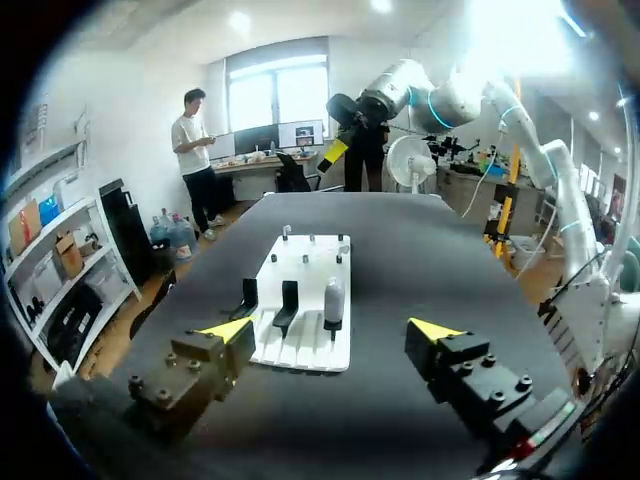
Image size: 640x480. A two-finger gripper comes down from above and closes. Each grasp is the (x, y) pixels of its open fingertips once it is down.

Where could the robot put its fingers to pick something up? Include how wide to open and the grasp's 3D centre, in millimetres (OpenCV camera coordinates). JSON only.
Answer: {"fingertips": [[279, 341], [301, 291]], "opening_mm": 90, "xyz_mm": [-49, 89, 256]}

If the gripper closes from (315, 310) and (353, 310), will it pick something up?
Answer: Yes

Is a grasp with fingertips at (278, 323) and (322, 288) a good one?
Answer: No

